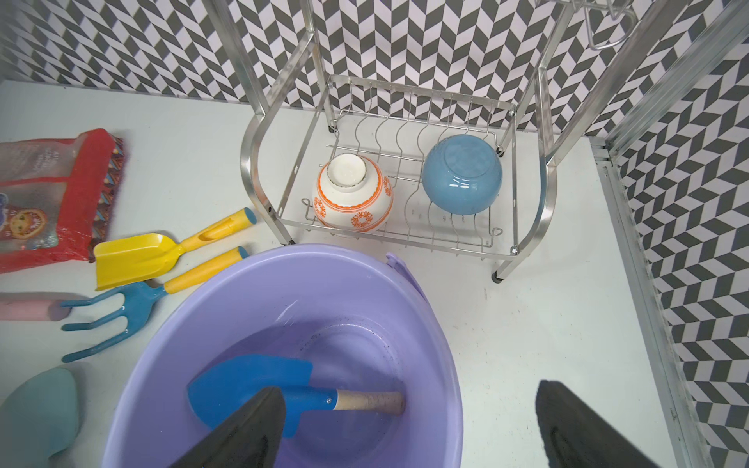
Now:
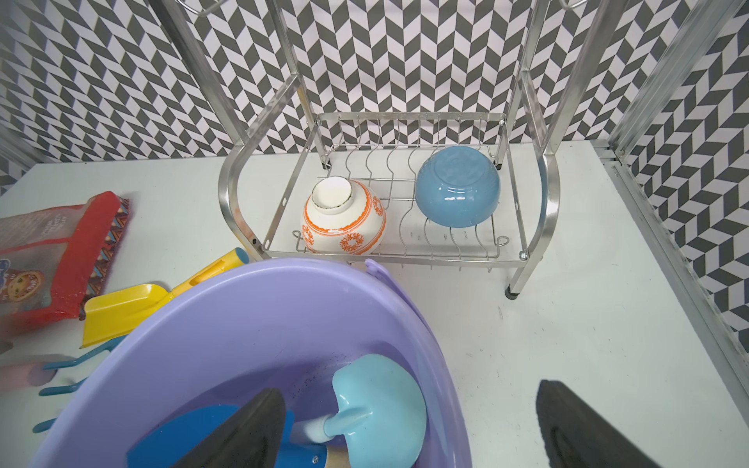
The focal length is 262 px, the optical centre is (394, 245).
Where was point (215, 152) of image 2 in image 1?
[212, 95]
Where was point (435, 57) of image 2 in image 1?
[456, 32]
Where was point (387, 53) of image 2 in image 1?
[408, 19]
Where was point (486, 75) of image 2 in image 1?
[503, 59]
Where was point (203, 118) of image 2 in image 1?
[200, 57]
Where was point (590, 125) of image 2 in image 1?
[592, 123]
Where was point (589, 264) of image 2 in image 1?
[566, 258]
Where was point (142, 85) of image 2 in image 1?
[133, 10]
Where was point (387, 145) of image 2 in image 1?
[395, 114]
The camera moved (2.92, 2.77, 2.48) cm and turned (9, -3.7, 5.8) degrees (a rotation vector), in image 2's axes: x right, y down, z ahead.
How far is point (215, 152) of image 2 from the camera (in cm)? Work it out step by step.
In image 1: (212, 95)
Lens distortion: small, but non-square pixels can throw off triangulation
Depth by eye ≈ 52.6 cm
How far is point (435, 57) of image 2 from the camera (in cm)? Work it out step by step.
In image 1: (456, 32)
Lens distortion: small, but non-square pixels can throw off triangulation
Depth by eye ≈ 40.5 cm
